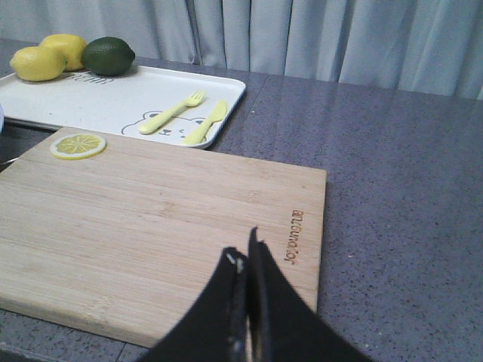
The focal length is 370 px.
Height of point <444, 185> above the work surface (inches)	0.0
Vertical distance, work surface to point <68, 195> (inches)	0.6
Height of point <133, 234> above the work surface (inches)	0.6
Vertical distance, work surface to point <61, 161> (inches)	0.6
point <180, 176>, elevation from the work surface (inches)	0.6
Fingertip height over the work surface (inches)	5.8
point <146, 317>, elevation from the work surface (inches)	0.6
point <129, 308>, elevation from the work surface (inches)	0.6
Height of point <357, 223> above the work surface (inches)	0.0
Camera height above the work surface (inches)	9.3
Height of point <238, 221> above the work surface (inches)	0.7
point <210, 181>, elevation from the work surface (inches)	0.7
